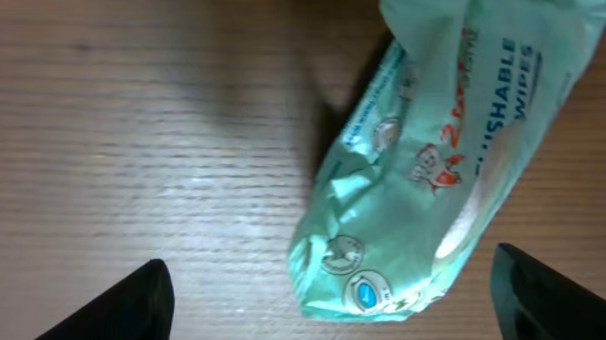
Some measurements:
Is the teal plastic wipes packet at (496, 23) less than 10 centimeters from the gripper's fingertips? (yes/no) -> yes
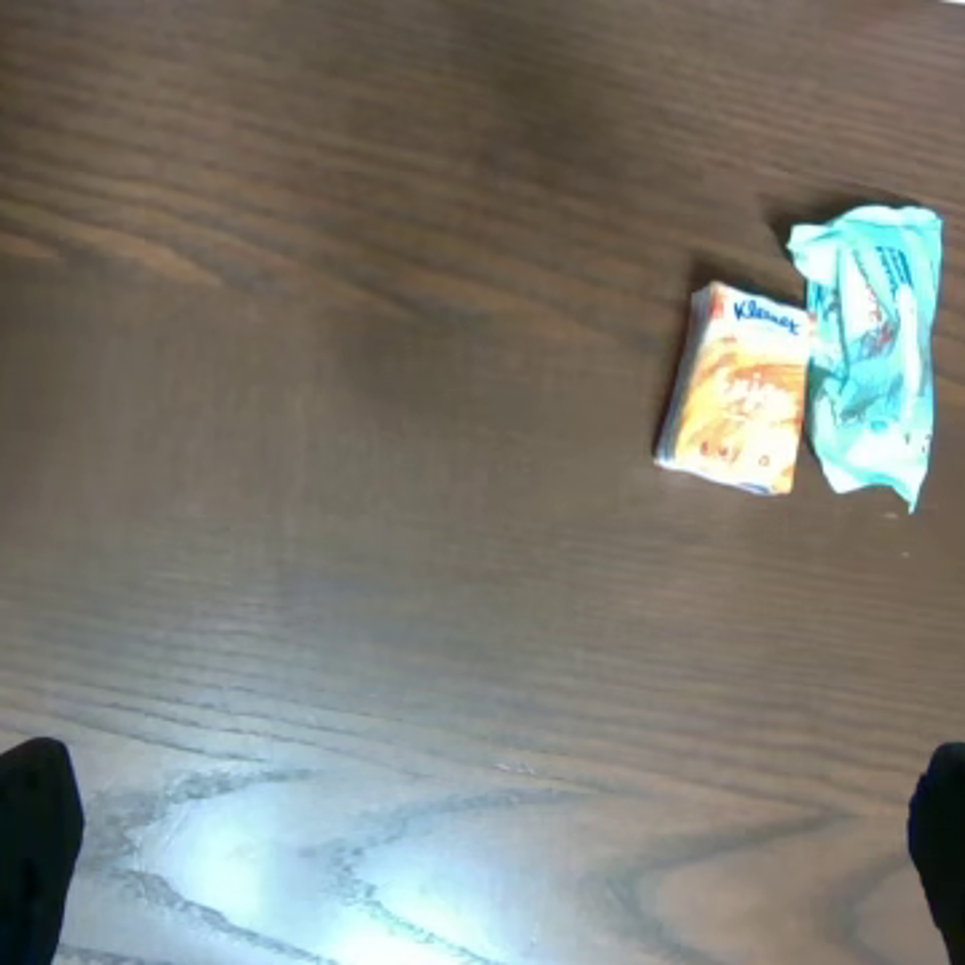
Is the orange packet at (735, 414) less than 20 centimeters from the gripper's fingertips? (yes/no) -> no
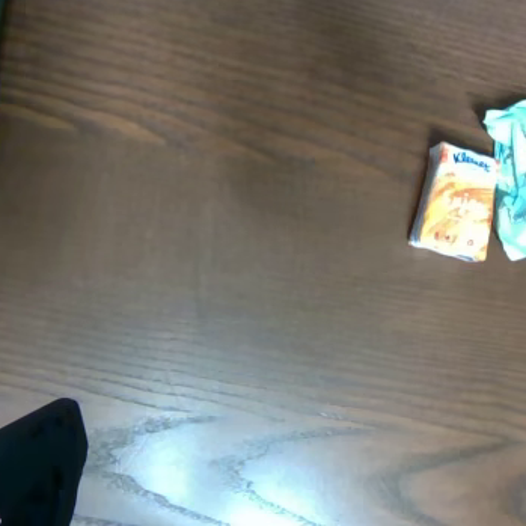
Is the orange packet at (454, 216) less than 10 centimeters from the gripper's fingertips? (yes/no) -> no
